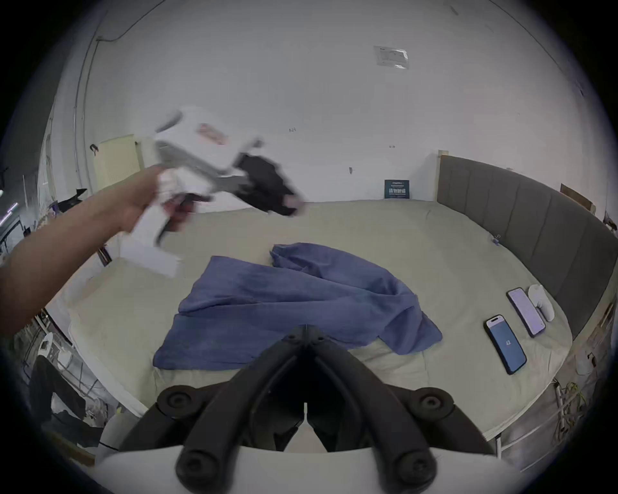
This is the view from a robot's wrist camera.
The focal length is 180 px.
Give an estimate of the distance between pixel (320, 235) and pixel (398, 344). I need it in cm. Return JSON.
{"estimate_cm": 48.7}
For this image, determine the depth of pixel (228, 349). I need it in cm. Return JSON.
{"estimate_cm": 29.4}
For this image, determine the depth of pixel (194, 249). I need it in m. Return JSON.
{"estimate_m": 0.697}
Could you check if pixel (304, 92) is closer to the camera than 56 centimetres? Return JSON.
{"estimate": false}
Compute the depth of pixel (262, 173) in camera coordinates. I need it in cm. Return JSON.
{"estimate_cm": 22.1}
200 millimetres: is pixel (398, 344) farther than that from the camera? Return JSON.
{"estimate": true}
